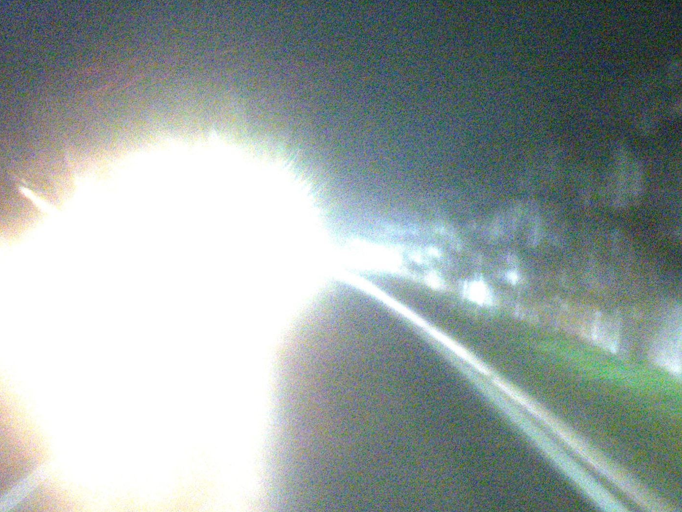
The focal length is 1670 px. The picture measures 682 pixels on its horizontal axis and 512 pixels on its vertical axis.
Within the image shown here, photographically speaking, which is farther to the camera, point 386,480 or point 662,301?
point 662,301

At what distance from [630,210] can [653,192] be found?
5.43ft

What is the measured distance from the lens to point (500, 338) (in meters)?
21.6

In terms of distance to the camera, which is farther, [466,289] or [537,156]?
[466,289]

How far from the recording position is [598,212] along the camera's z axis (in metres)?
20.9

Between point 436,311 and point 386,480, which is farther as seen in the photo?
point 436,311

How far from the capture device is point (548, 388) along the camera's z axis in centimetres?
1529

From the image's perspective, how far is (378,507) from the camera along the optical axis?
366 inches

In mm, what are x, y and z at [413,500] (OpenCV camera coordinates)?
(420, 1404, 9648)

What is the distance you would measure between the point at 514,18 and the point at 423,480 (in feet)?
138

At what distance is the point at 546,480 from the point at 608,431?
196 centimetres

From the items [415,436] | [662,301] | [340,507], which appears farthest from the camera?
[662,301]

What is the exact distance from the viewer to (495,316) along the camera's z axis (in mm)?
26418

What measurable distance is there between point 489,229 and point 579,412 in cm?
1992

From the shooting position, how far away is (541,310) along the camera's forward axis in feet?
79.4

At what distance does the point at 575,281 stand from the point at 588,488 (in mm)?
11621

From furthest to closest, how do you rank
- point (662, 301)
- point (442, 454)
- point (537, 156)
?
point (537, 156)
point (662, 301)
point (442, 454)

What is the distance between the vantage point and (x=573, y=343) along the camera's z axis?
19.1 meters

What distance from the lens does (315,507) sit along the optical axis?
30.9 feet

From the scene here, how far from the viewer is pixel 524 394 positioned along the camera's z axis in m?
15.6

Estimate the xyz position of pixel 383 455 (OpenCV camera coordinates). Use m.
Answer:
(0.29, 1.34, 11.26)

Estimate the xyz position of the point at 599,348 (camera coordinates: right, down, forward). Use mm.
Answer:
(2766, 987, 17819)

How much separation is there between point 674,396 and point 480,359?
21.5 feet
